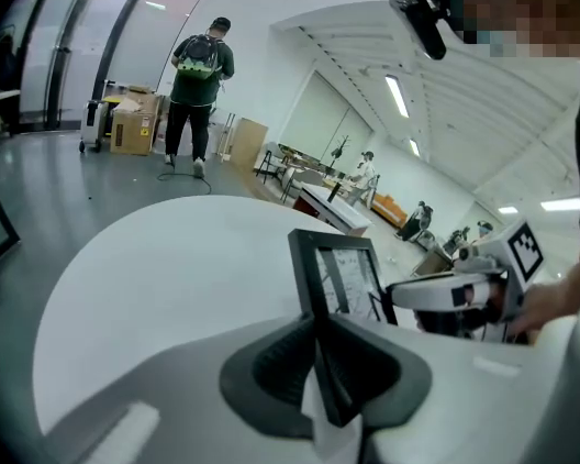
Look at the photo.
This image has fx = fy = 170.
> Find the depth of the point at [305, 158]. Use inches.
166 inches
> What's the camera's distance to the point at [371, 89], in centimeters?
273 centimeters
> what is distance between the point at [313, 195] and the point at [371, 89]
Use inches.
143 inches
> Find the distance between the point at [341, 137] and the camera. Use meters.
4.36 meters
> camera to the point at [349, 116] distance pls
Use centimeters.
393 centimeters
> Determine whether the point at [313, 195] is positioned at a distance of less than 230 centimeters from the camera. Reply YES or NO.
YES
